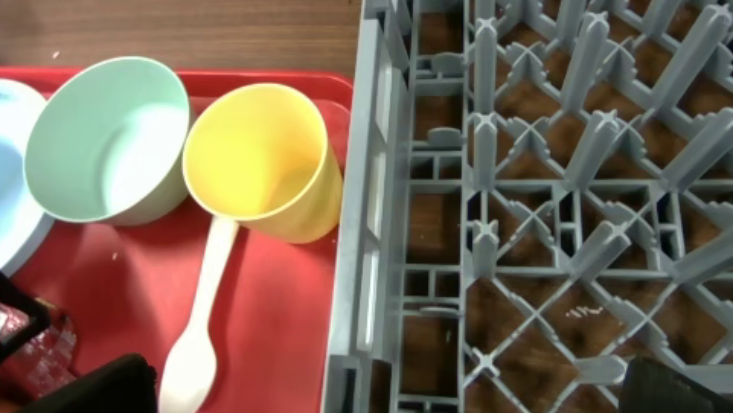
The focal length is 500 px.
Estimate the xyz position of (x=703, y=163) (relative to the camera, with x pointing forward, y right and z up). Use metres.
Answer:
(0.235, 0.167, 0.021)

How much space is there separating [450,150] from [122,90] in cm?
23.9

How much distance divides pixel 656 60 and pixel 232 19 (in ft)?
1.037

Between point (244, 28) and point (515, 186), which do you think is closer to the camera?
point (515, 186)

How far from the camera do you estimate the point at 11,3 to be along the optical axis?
46.8 cm

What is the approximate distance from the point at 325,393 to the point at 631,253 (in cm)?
18.6

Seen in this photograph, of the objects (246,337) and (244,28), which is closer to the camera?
(246,337)

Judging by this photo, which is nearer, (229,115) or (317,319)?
(229,115)

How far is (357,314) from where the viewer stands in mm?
207

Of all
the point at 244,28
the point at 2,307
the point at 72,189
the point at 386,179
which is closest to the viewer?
the point at 386,179

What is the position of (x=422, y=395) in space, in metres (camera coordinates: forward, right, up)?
(0.275, 0.032, -0.105)

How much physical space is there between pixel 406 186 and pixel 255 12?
8.31 inches

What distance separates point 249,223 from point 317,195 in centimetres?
3.7

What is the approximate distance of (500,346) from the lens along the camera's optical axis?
0.264 metres

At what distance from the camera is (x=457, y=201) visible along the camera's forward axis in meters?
0.309

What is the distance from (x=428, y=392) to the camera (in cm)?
27.5

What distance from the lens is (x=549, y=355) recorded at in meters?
0.271

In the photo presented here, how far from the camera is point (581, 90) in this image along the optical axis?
275 mm

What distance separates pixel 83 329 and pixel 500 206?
282 millimetres

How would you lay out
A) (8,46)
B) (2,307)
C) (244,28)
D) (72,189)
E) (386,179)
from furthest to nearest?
(8,46) → (244,28) → (72,189) → (2,307) → (386,179)

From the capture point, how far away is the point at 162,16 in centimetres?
42.2

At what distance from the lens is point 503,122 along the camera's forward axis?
0.298m

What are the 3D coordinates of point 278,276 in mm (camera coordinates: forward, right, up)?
(317, -55, -44)
